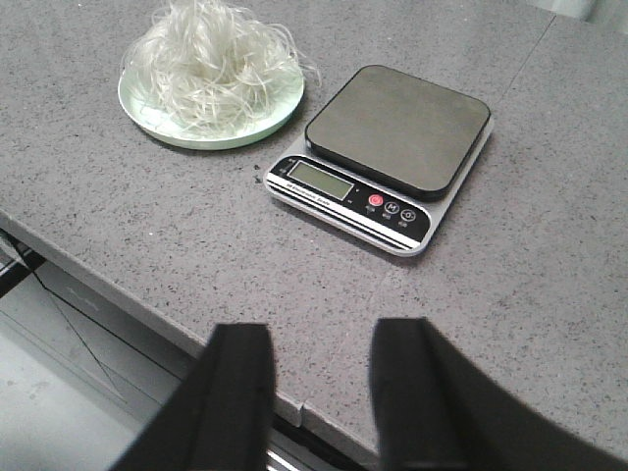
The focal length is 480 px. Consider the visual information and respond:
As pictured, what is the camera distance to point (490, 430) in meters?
0.072

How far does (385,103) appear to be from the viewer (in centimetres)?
45.7

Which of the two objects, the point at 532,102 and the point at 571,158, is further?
the point at 532,102

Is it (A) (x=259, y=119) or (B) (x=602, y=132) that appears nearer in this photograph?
(A) (x=259, y=119)

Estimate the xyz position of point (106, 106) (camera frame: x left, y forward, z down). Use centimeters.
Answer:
(20.6, 49.2, -11.9)

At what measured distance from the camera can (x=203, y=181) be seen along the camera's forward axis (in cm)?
43.2

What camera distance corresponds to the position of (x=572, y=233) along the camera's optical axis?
1.360ft

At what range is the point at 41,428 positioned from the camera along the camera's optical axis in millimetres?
1080

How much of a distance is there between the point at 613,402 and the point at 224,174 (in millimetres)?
344

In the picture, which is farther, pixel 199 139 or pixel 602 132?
pixel 602 132

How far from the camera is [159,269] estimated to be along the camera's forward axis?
0.369 meters

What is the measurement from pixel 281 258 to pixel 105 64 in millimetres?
327

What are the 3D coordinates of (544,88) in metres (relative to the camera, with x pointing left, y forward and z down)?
(-0.263, 0.549, -0.153)

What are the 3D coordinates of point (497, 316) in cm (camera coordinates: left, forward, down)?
(-13.8, 35.9, 6.8)

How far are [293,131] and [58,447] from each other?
0.973 metres

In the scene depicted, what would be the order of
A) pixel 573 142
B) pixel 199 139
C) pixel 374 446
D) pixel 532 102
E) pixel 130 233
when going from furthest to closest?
pixel 532 102
pixel 573 142
pixel 199 139
pixel 130 233
pixel 374 446

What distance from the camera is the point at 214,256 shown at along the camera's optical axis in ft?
1.247

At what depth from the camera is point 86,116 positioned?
480 mm

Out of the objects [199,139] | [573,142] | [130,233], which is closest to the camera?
[130,233]

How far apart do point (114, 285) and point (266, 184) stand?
0.141m

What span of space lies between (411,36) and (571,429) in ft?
1.553

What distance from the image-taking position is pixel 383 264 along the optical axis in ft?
1.258

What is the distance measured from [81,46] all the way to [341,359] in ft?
1.532
